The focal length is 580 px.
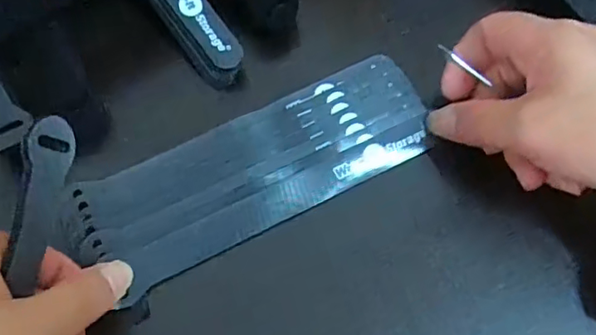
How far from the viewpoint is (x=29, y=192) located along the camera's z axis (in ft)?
0.828

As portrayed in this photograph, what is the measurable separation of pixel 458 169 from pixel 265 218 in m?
0.109

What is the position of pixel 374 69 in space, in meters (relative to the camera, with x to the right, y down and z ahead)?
(0.045, -0.058, 0.339)

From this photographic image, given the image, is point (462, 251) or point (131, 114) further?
point (131, 114)

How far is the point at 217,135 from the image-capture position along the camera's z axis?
0.331 meters

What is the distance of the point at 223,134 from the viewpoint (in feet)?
1.084

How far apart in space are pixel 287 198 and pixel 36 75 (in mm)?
156

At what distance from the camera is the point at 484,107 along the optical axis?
0.286 meters

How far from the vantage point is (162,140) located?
1.132ft

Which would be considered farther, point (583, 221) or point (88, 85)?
point (88, 85)

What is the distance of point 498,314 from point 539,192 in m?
0.067

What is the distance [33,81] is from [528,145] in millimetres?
262

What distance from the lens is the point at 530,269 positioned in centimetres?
30.0

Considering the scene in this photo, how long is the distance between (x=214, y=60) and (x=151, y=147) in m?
0.065

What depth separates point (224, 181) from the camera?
1.039 ft

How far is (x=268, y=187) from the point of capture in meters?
0.314

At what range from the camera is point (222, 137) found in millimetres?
330

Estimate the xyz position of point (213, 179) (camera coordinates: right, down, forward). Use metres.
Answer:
(-0.046, 0.007, 0.318)

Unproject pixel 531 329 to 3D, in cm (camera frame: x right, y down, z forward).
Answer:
(12.0, 8.4, 29.8)

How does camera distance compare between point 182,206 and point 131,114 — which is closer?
point 182,206

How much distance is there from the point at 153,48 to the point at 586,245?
266mm
